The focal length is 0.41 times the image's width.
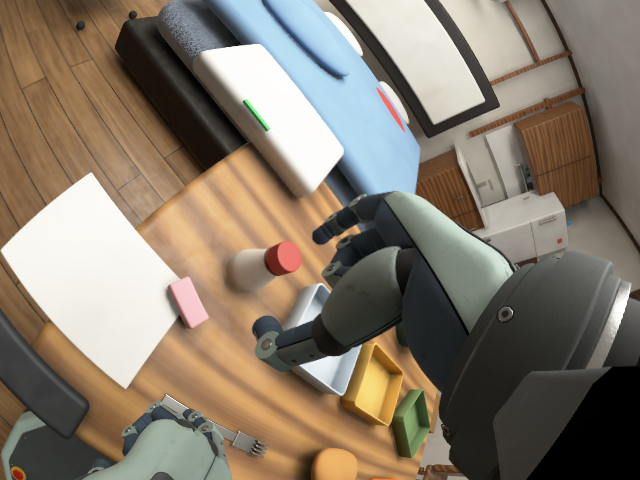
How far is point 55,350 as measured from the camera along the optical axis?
136 millimetres

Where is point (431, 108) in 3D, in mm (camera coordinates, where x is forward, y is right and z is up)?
(2280, 1119, 1320)

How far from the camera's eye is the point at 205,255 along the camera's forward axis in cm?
28.9

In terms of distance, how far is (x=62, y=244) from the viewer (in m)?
0.17

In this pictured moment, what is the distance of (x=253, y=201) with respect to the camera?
366mm

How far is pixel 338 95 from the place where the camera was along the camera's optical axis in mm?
1075

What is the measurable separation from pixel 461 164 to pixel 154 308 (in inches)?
106.81

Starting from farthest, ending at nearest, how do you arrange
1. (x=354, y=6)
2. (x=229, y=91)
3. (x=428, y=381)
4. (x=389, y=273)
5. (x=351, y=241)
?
(x=354, y=6)
(x=428, y=381)
(x=229, y=91)
(x=351, y=241)
(x=389, y=273)

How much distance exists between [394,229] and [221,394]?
27.0 cm

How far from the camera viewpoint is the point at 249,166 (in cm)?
37.8

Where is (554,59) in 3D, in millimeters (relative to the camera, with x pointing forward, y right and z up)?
(1536, 2478, 1907)

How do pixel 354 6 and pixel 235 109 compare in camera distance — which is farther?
pixel 354 6

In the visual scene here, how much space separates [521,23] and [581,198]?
2079mm

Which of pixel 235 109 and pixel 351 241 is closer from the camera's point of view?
pixel 351 241

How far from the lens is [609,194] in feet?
6.11

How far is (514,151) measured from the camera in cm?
242.6

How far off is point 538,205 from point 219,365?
10.732 feet

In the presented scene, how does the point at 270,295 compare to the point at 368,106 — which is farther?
the point at 368,106

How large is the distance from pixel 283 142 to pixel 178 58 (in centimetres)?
106.1

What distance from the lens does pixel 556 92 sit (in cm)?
179.6

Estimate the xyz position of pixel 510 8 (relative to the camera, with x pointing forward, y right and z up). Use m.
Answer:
(1.433, 1.924, 2.338)

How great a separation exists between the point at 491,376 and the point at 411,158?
1.78 meters

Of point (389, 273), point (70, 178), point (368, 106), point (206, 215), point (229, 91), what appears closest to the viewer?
point (389, 273)
